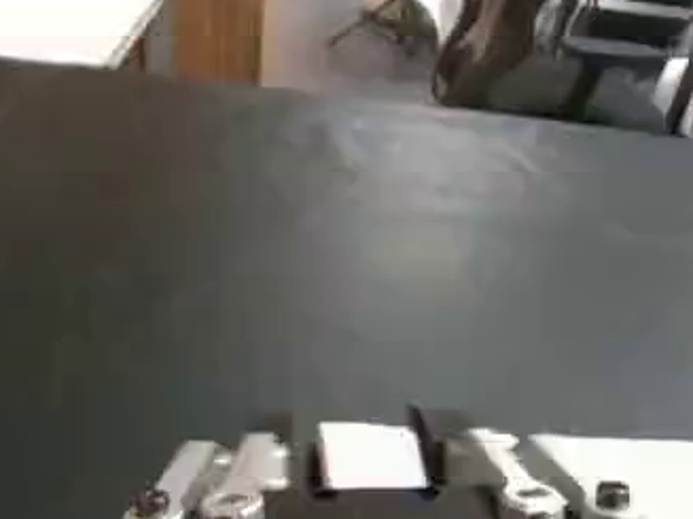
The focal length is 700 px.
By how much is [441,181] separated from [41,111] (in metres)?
0.274

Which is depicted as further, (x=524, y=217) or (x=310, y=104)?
(x=310, y=104)

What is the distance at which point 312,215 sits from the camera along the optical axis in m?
0.401

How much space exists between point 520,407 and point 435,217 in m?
0.152

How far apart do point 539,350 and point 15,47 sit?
494 millimetres

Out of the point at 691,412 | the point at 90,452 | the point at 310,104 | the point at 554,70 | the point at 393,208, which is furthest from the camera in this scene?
the point at 554,70

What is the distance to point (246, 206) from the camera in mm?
402

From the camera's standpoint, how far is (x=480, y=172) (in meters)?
0.474

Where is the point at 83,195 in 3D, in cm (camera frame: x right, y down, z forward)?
(-14.7, -3.6, 38.8)

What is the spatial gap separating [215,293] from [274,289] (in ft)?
0.095

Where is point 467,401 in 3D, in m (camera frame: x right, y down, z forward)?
(0.050, 0.059, 0.294)

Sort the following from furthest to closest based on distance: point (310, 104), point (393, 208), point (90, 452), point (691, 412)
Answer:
point (310, 104), point (393, 208), point (691, 412), point (90, 452)

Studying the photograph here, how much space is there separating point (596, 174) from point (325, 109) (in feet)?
0.663

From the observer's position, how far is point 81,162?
41.9 cm

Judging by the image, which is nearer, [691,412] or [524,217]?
[691,412]

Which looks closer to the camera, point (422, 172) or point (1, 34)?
point (422, 172)

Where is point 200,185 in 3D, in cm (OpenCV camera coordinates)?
(-8.7, -4.4, 41.6)

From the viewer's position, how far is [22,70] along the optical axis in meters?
0.522

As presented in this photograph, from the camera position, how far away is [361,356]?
1.015 feet

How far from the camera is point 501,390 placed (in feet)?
0.992

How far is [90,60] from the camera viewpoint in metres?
0.573

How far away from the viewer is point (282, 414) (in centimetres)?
27.6

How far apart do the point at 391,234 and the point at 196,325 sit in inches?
5.23
